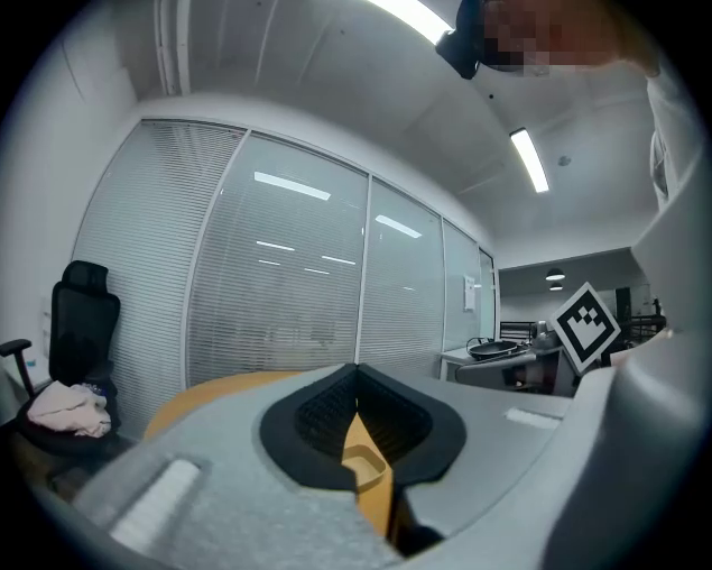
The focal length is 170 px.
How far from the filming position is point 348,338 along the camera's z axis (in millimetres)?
1164

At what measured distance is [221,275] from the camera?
81.7 centimetres

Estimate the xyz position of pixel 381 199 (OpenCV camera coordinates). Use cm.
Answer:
(24.1, -80.2, 146.4)

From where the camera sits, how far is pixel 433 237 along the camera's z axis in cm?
179.7

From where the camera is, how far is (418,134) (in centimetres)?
188.8

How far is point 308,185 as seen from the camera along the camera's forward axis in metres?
1.131

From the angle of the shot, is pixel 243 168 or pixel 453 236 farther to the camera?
pixel 453 236

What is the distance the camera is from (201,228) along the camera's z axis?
0.752 m

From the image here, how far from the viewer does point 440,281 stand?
1.762m

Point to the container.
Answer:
(364,463)

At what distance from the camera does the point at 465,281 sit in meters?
2.100

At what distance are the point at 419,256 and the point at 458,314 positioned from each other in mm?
948

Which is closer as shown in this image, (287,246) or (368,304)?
(287,246)

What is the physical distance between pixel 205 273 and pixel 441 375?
7.244 ft

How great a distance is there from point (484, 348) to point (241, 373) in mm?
2001

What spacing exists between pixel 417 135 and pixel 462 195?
50.98 inches

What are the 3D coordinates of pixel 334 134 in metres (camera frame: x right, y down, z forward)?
(-0.205, -1.457, 1.296)

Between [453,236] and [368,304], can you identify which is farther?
[453,236]
